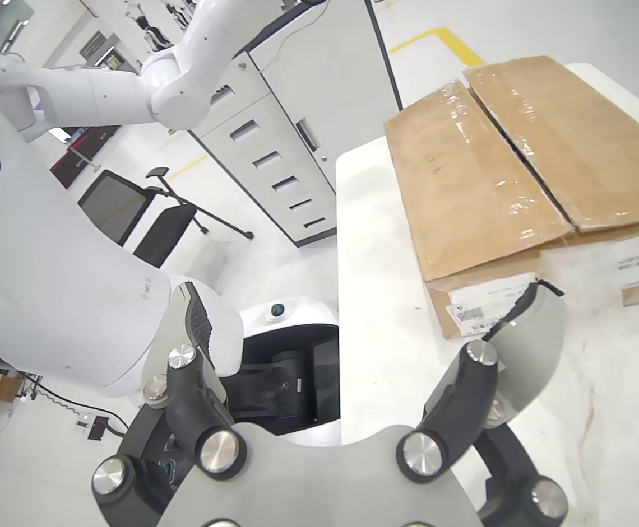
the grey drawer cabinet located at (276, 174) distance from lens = 1075 millimetres
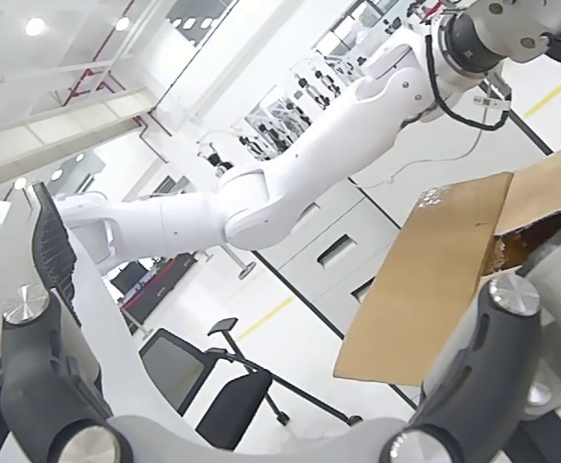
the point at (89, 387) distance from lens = 81 millimetres
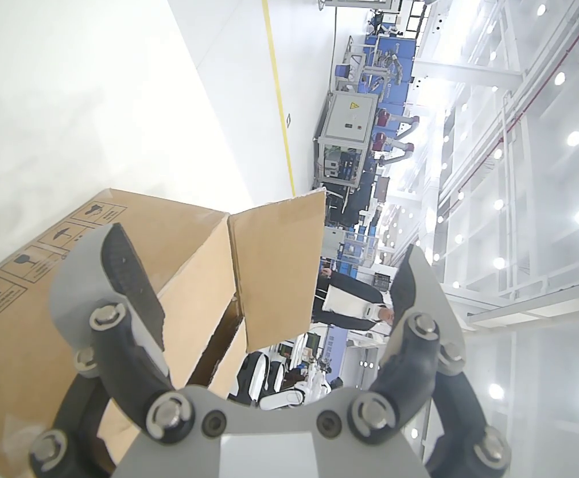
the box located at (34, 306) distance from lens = 182 millimetres
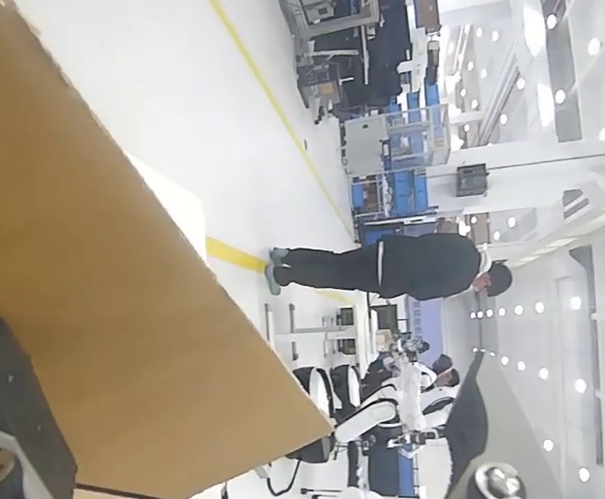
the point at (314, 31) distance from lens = 4940 millimetres
